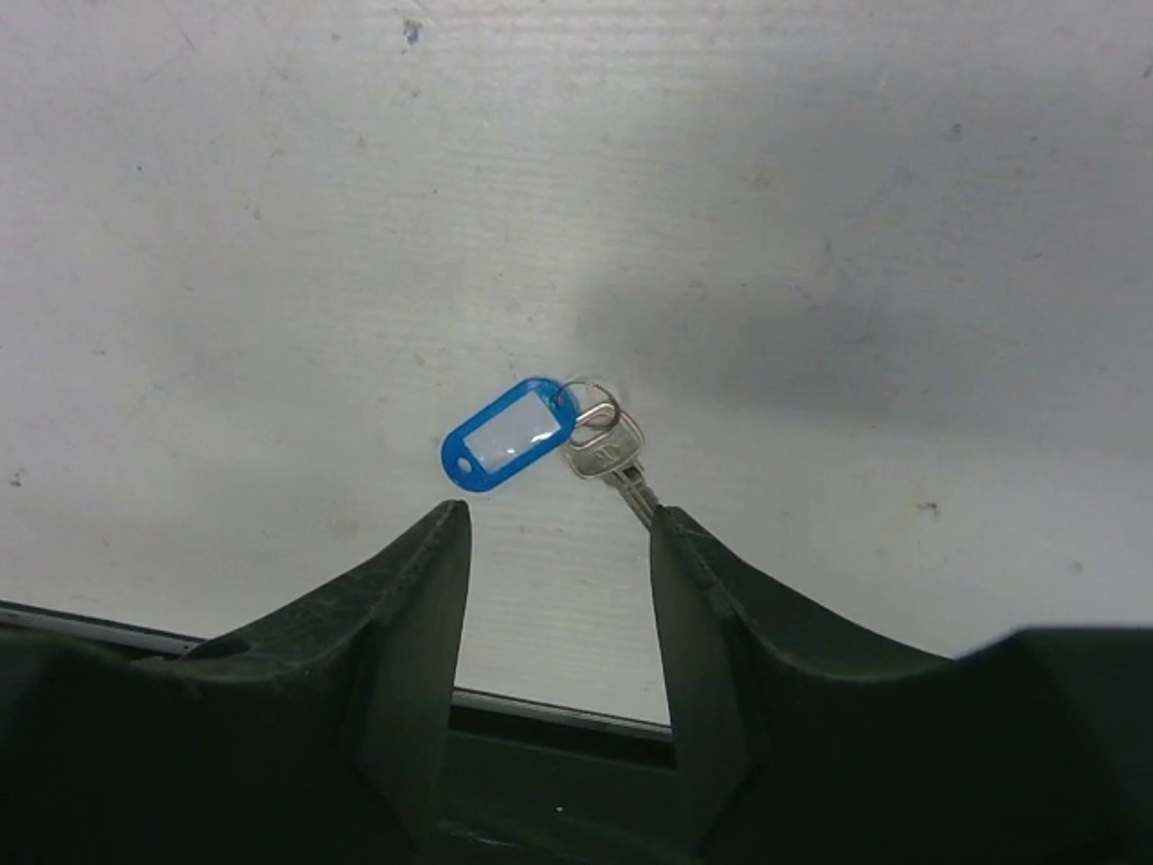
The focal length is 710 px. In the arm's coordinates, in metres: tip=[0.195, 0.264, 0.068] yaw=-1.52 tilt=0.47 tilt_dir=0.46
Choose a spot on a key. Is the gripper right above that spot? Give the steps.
Key: pixel (609, 451)
Where the gripper would land: (607, 398)
Error right in the picture ≈ 0.000 m
Error up in the picture ≈ -0.017 m
Picture right, in the arm's axes = (cos(yaw), sin(yaw)) = (cos(-1.52), sin(-1.52)) = (0.051, -0.999)
Picture up, in the arm's axes = (-sin(yaw), cos(yaw)) = (0.999, 0.051)
Move = error right × picture right + error up × picture up = 0.000 × (0.051, -0.999) + (-0.017) × (0.999, 0.051) = (-0.017, -0.001) m
Target = tip + move = (0.195, 0.264) + (-0.017, -0.001) = (0.178, 0.263) m
Length of the move = √((-0.017)² + (-0.001)²) = 0.017 m
Lined up (within 0.02 m)? 0.017 < 0.02, so yes
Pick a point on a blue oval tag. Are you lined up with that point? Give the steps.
Blue oval tag: pixel (514, 433)
Where the gripper would land: (607, 398)
Error right in the picture ≈ -0.029 m
Error up in the picture ≈ -0.014 m
Picture right, in the arm's axes = (cos(yaw), sin(yaw)) = (cos(-1.52), sin(-1.52)) = (0.051, -0.999)
Picture up, in the arm's axes = (-sin(yaw), cos(yaw)) = (0.999, 0.051)
Move = error right × picture right + error up × picture up = -0.029 × (0.051, -0.999) + (-0.014) × (0.999, 0.051) = (-0.015, 0.028) m
Target = tip + move = (0.195, 0.264) + (-0.015, 0.028) = (0.180, 0.292) m
Length of the move = √((-0.015)² + 0.028²) = 0.032 m
Lined up (within 0.02 m)? 0.032 ≥ 0.02, so no
